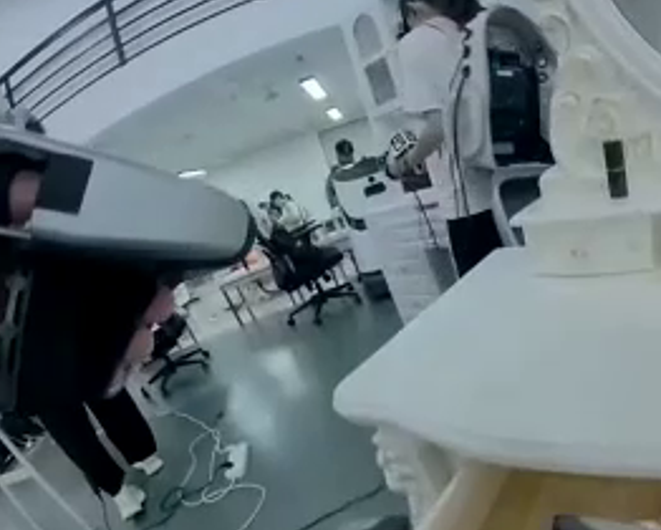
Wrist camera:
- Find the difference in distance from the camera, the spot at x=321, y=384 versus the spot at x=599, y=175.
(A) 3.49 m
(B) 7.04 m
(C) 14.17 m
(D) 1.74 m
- (D)
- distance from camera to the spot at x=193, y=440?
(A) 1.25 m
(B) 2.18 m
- (B)
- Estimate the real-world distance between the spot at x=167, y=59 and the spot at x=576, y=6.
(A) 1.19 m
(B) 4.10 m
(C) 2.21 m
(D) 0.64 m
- (B)
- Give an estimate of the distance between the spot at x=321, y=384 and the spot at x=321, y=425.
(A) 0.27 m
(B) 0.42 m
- (B)
